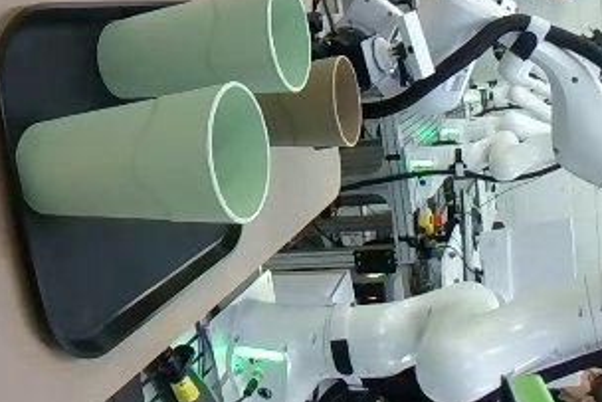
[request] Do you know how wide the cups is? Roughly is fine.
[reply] About 75 millimeters
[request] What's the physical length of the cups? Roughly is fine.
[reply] About 173 millimeters
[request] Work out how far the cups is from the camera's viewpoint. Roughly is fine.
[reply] About 424 millimeters
